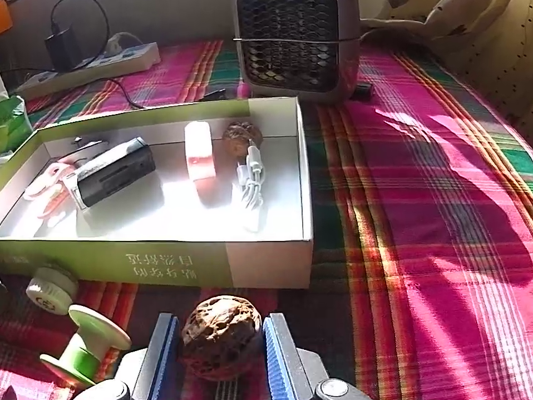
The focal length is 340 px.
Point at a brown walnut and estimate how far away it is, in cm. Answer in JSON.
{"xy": [220, 346], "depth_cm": 10.8}
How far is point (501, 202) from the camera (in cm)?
18.0
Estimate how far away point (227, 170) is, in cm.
24.2
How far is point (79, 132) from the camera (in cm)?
28.4
